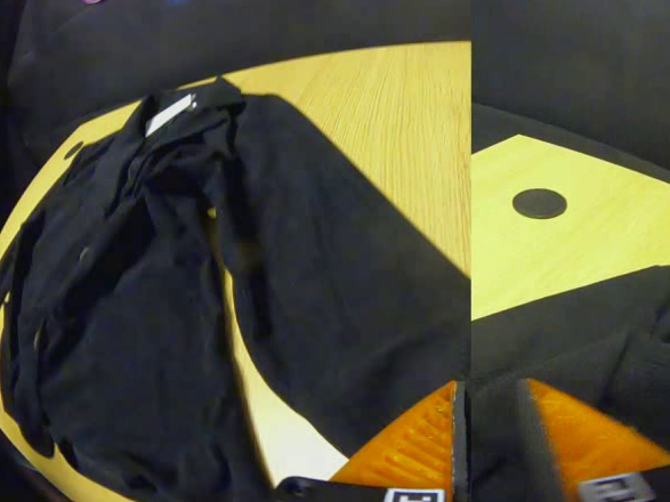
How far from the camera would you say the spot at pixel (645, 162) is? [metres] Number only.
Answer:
0.331
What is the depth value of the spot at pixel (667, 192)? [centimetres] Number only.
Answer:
25.4
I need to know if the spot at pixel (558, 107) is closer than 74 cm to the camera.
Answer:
yes
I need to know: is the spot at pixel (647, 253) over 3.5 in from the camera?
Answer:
yes
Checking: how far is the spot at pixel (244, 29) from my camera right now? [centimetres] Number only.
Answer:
71.5
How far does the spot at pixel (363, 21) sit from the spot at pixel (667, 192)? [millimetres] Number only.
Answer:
524
